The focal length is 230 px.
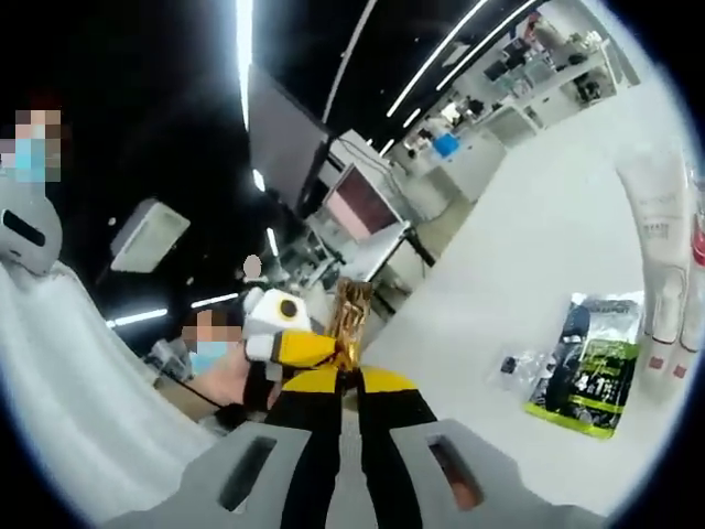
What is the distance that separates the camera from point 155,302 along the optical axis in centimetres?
321.7

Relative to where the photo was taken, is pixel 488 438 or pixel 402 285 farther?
pixel 402 285

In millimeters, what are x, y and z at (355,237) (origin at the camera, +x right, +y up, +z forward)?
(24, 113, 939)

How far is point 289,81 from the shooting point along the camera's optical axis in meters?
2.208

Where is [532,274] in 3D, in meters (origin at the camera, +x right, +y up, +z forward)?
(0.298, -0.016, 0.294)

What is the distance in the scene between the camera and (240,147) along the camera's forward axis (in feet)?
8.272

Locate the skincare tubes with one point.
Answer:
(661, 265)

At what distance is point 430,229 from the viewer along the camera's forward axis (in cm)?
346.0

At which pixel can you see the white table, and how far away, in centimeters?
[529,254], 33.3 centimeters

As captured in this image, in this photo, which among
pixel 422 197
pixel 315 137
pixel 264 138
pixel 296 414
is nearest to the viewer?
pixel 296 414

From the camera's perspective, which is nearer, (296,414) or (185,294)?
(296,414)

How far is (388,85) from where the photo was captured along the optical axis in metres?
3.649

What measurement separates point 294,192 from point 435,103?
4547mm

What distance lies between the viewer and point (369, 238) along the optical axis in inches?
33.48

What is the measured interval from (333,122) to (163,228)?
11.690ft

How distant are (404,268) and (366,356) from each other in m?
1.762

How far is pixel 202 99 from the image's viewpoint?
1453 mm

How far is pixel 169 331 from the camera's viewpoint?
12.305 feet

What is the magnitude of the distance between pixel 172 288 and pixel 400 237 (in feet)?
14.925

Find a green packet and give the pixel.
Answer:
[589,369]
